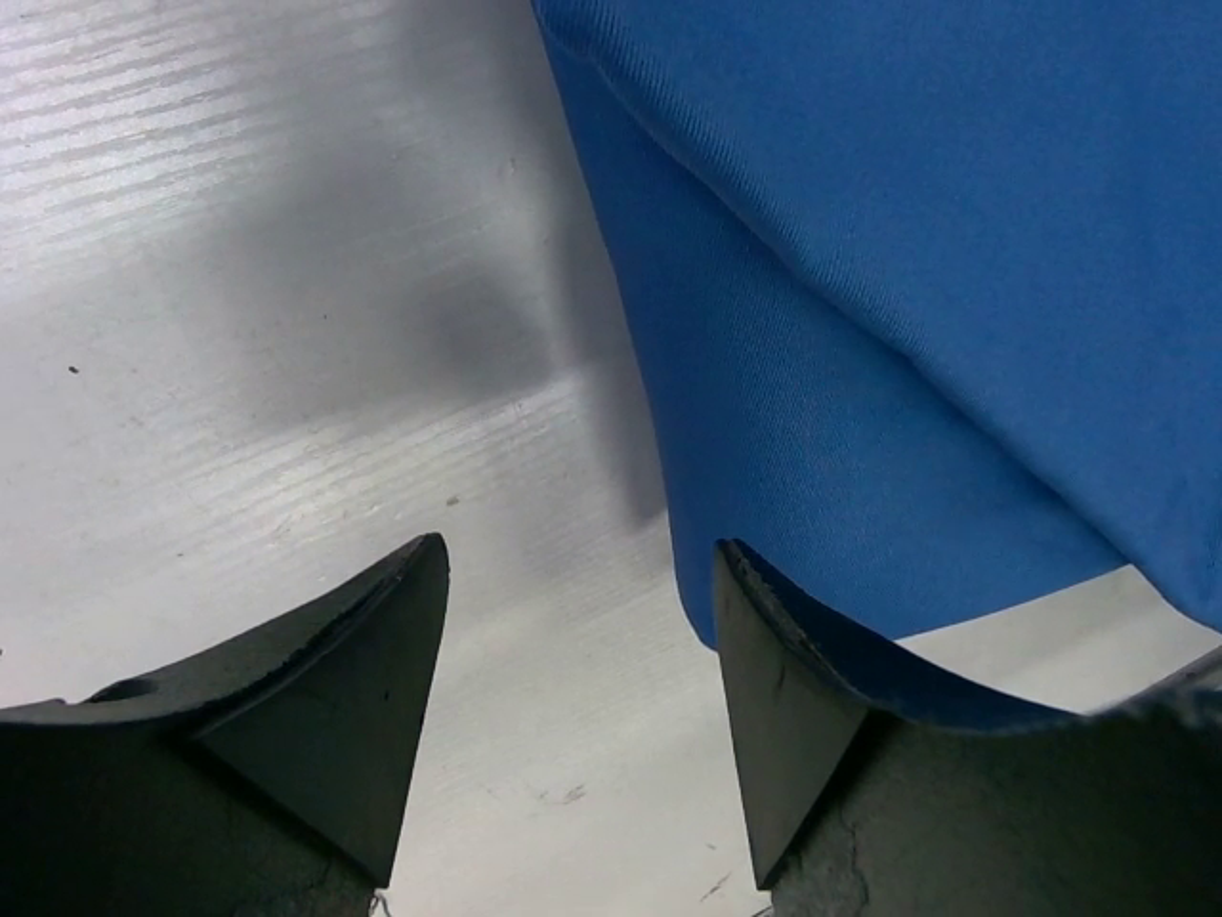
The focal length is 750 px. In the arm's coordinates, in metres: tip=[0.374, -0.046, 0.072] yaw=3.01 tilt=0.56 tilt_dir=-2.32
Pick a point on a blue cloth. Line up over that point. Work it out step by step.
Blue cloth: at (913, 234)
Spot straight below the gripper: (518, 443)
Gap right in the image: about 0.051 m
Gap up in the image: about 0.062 m
Image right, in the arm's axes = (cos(yaw), sin(yaw)) = (cos(3.01), sin(3.01)) = (-0.991, 0.131)
Image up, in the arm's axes = (-sin(yaw), cos(yaw)) = (-0.131, -0.991)
Move = gap right * image right + gap up * image up = 0.051 * (-0.991, 0.131) + 0.062 * (-0.131, -0.991) = (-0.059, -0.055) m
Target = tip + move = (0.374, -0.046) + (-0.059, -0.055) = (0.315, -0.101) m
Length of the move = sqrt((-0.059)^2 + (-0.055)^2) = 0.081 m
Lined up already (within 0.02 m)? 0.081 >= 0.02, so no
